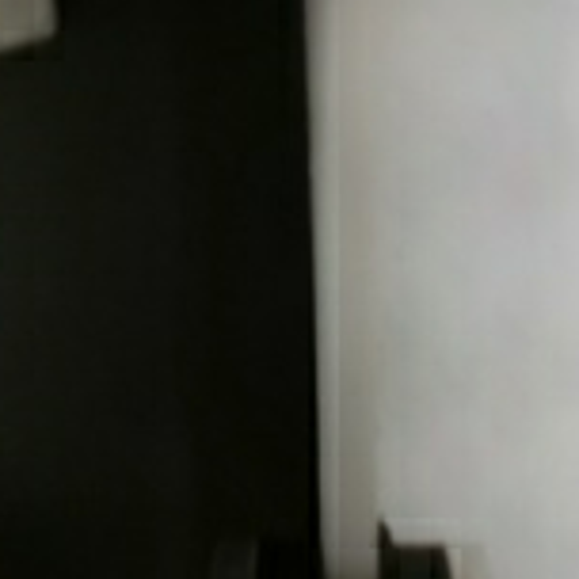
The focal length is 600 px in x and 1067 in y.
dist the point at (161, 192) to the point at (28, 78) (inches): 1
the point at (161, 192) camera distance (inches): 4
spatial distance the point at (417, 119) to the point at (279, 43) (inches): 1
camera range to the point at (279, 43) (inches): 4
